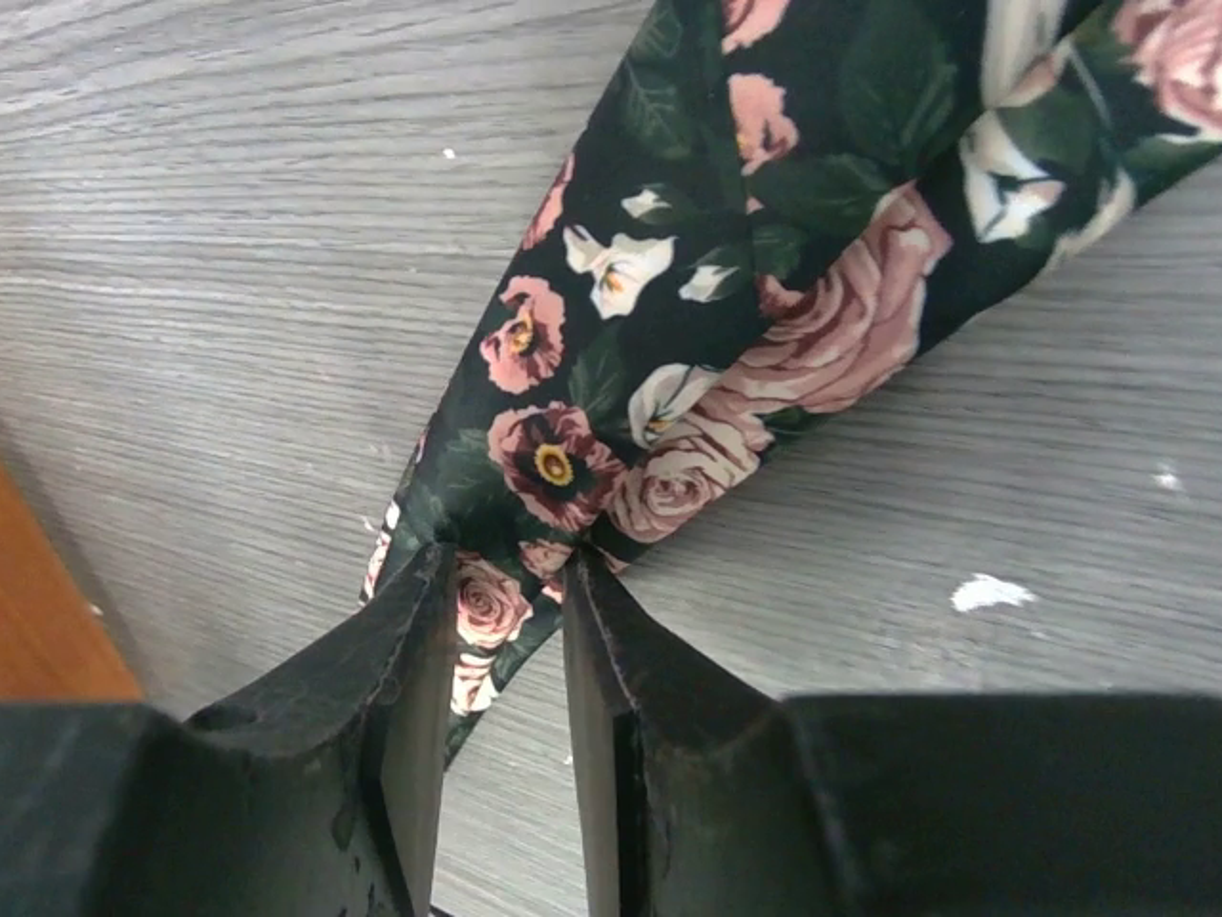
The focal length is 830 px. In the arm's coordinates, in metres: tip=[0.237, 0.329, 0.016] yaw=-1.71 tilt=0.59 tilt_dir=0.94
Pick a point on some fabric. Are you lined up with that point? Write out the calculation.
Fabric: at (846, 161)
Spot straight below the gripper: (508, 568)
Offset right in the picture ~ 0.045 m
Offset up in the picture ~ 0.078 m
Picture right, in the arm's axes = (cos(yaw), sin(yaw)) = (cos(-1.71), sin(-1.71)) = (-0.139, -0.990)
Picture up, in the arm's axes = (-sin(yaw), cos(yaw)) = (0.990, -0.139)
Move = offset right * picture right + offset up * picture up = 0.045 * (-0.139, -0.990) + 0.078 * (0.990, -0.139) = (0.071, -0.055) m
Target = tip + move = (0.237, 0.329) + (0.071, -0.055) = (0.308, 0.274) m
Length of the move = sqrt(0.071**2 + (-0.055)**2) = 0.090 m
Lined up (within 0.02 m)? 0.090 >= 0.02, so no
